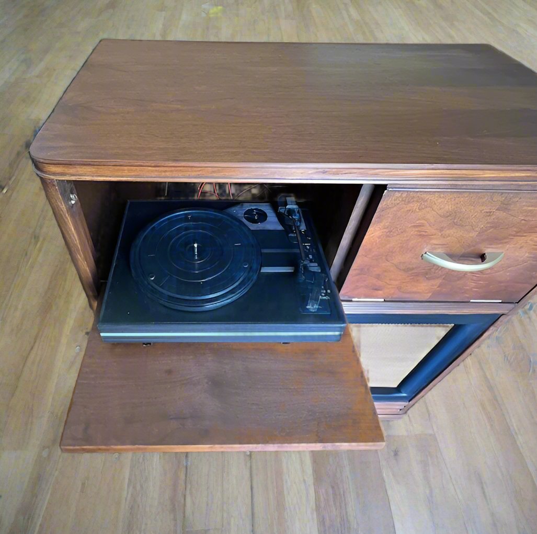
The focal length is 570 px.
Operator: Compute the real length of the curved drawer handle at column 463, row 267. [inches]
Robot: It comes to about 4 in.
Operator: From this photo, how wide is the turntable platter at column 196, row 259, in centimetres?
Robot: Around 21 cm, I'd say.
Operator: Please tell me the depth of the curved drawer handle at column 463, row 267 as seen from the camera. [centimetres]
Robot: 82 cm, roughly.
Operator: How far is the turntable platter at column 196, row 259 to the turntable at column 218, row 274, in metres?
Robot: I get 0.05 m.
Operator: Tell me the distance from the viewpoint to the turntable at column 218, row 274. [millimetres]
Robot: The depth is 893 mm.
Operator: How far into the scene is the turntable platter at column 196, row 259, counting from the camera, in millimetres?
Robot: I'd say 918 mm.
